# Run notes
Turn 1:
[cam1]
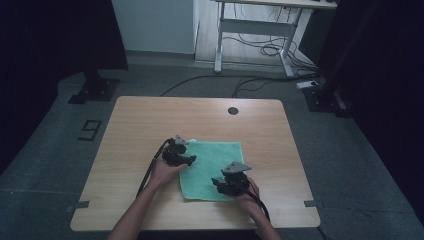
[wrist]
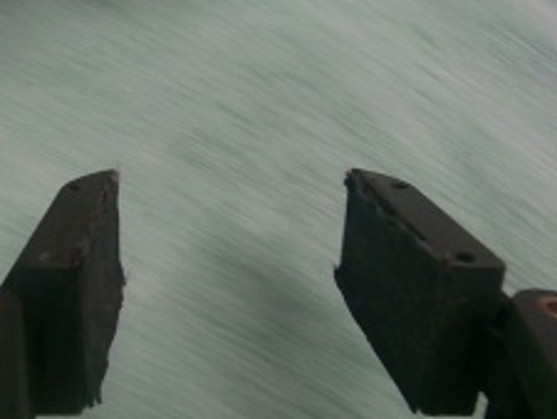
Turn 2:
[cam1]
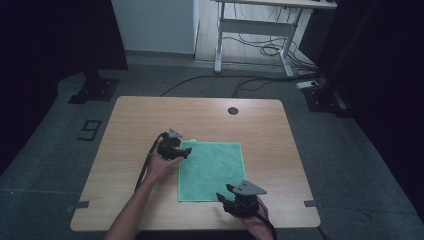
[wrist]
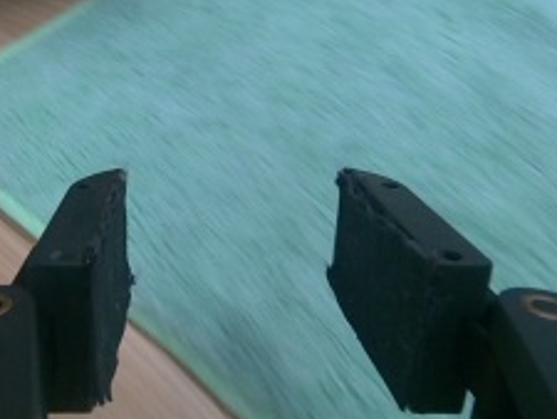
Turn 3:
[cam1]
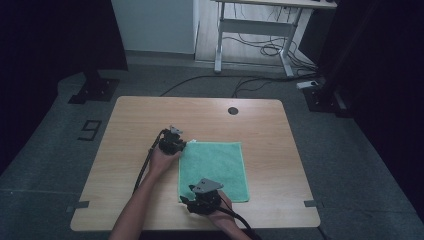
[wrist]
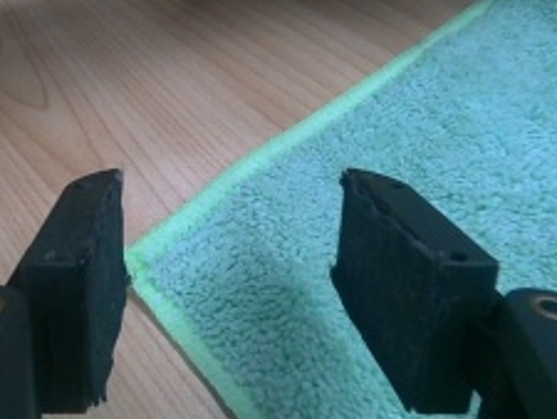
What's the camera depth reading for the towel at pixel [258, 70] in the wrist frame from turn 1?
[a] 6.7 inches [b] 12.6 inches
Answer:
a
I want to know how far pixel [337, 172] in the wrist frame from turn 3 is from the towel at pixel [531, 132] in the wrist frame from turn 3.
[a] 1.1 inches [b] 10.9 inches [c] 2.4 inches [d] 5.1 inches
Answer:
c
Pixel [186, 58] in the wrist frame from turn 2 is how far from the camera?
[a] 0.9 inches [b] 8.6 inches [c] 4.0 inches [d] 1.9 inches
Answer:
b
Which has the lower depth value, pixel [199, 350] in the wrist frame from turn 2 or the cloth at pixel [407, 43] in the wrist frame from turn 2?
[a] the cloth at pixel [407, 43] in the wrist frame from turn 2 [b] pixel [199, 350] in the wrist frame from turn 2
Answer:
b
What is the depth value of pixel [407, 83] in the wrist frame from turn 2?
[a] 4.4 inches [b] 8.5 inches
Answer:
b
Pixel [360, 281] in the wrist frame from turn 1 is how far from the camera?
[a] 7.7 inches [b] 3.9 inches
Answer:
b
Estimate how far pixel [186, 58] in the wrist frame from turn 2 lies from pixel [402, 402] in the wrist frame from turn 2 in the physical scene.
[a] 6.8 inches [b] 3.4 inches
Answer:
a
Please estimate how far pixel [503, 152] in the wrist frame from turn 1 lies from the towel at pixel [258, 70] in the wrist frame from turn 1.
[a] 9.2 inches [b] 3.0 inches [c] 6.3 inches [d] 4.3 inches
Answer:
b
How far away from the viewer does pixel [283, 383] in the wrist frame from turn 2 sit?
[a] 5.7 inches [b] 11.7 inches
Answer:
a
